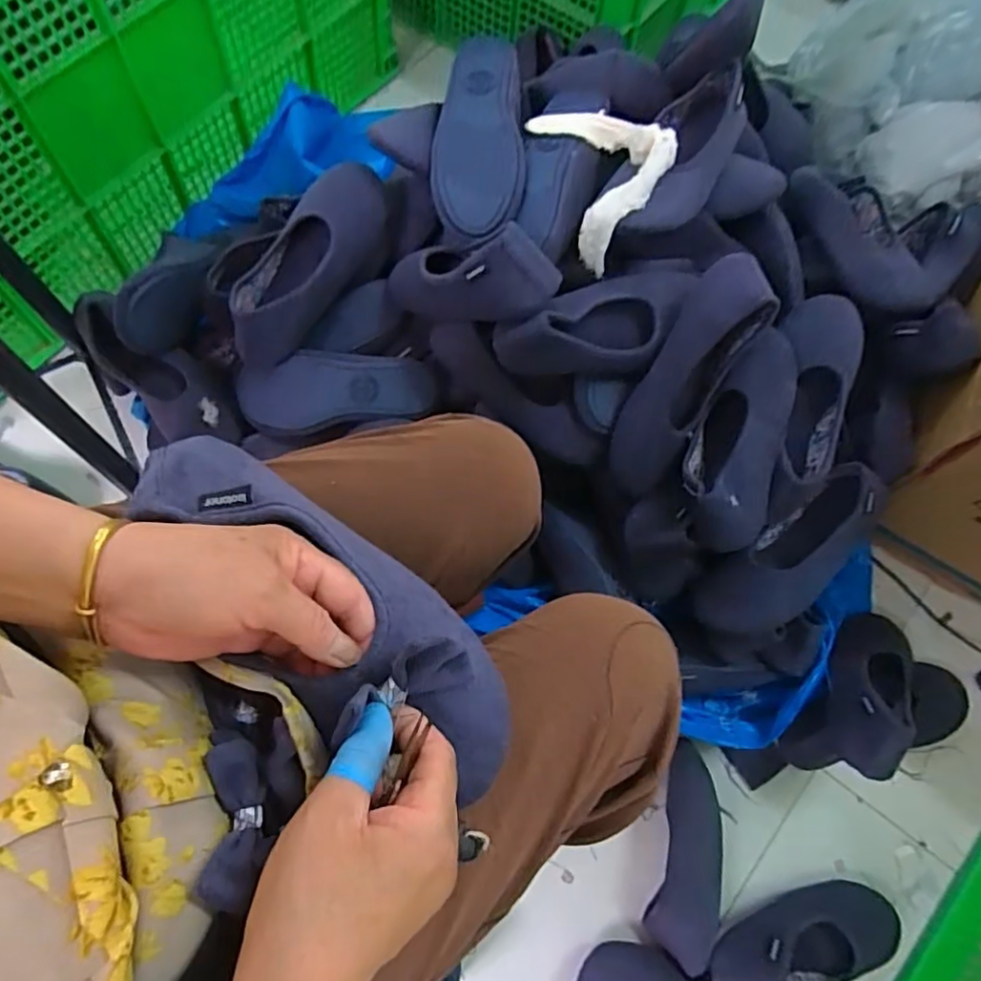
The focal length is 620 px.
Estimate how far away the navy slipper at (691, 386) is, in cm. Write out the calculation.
Edges: (758, 266), (612, 481)
Actual size parallel to the image plane: about 28.0 cm
Apparent size = sqrt((758 - 612)^2 + (481 - 266)^2) = 260 px
Depth = focal length * actual size / apparent size = 620 * 28.0 / 260 = 66.8 cm
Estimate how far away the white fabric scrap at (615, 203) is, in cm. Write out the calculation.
Edges: (599, 111), (599, 279)
Actual size parallel to the image plane: about 18.3 cm
Apparent size = 279 - 111 = 168 px
Depth = focal length * actual size / apparent size = 620 * 18.3 / 168 = 67.5 cm
